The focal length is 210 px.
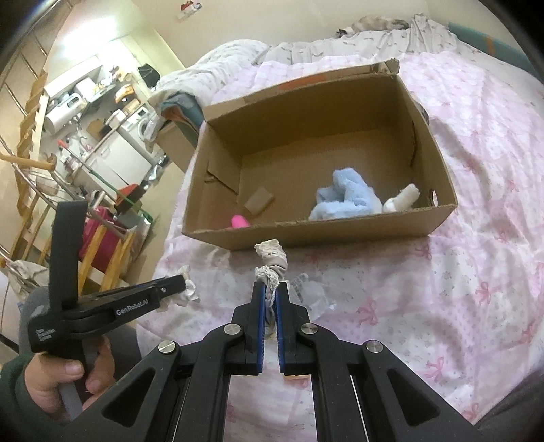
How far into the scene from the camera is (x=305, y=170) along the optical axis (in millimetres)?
296

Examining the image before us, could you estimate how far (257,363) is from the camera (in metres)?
0.06

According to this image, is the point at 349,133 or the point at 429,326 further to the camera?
the point at 349,133

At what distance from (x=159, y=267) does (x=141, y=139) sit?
9.011ft

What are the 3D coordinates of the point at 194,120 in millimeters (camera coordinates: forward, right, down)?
(529, -225, -346)

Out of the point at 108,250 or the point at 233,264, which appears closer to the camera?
the point at 233,264

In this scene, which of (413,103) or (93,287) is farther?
(93,287)

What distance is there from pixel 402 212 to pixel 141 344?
0.39m

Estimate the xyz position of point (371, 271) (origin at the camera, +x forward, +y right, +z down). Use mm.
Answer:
(193, 103, 36)

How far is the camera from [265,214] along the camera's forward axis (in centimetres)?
30.3

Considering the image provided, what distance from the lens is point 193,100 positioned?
50.2cm

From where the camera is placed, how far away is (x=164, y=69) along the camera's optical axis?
226.3cm

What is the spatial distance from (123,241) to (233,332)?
1646 mm

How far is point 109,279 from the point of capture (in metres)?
1.13

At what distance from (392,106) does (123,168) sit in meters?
2.77

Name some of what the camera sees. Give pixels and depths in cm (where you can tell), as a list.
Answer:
- open cardboard box [306, 234]: 20.1 cm
- fluffy light-blue soft toy [343, 197]: 21.6 cm
- beige lace-trimmed scrunchie [272, 261]

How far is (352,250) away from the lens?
21.6cm

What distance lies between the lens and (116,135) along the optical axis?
1.90 metres
